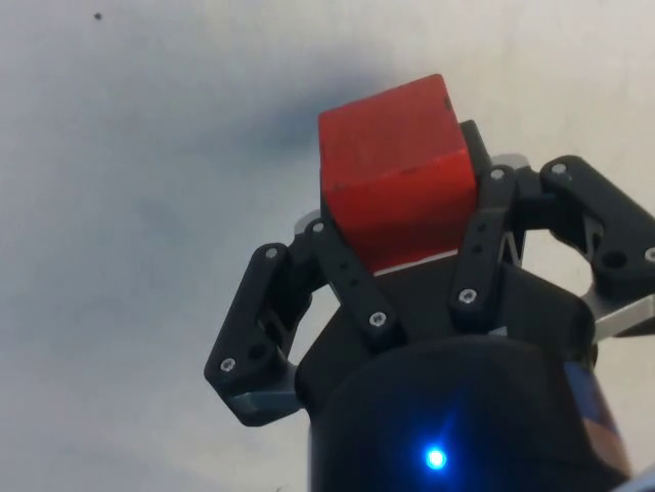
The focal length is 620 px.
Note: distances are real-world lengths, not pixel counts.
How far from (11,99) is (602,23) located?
0.26 metres

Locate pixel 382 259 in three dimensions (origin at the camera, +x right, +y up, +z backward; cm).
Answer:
(1.6, -0.1, -19.2)

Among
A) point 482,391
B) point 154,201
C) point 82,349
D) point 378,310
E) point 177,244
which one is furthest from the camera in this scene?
point 82,349

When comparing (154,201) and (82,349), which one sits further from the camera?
(82,349)

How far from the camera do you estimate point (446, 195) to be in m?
0.17

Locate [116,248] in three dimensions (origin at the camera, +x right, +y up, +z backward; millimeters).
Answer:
(-117, 5, -342)

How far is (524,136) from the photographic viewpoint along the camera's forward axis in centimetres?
31.3

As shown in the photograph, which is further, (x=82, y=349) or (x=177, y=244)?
(x=82, y=349)

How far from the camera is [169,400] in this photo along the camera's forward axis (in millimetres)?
441

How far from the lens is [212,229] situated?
33.8cm

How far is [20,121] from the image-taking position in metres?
0.29

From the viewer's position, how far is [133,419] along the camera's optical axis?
0.45 metres

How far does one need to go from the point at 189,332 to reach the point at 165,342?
19mm

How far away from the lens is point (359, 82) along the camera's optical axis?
0.28 m

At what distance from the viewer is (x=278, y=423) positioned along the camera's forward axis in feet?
1.55

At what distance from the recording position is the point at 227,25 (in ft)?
0.86

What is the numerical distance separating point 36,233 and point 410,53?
0.21 m

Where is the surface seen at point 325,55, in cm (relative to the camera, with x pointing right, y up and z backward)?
(-0.2, 8.9, -27.5)

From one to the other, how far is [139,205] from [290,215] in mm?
78

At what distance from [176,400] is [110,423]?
0.06 meters

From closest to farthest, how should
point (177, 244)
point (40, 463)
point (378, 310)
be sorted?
point (378, 310) → point (177, 244) → point (40, 463)

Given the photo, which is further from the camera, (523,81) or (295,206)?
(295,206)

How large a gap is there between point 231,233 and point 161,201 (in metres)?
0.04
